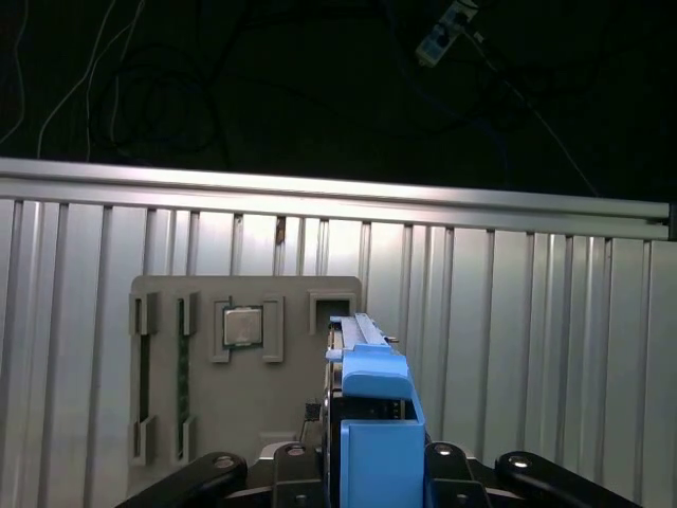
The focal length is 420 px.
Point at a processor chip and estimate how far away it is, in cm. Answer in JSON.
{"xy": [242, 326], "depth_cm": 37.0}
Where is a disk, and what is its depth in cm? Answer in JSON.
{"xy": [372, 385], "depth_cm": 11.3}
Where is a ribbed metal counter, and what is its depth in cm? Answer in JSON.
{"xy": [529, 318], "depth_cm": 40.2}
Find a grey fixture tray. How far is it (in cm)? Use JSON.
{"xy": [168, 307], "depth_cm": 37.3}
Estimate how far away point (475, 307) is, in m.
0.400
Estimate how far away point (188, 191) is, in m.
0.388
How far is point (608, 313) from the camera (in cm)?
40.6
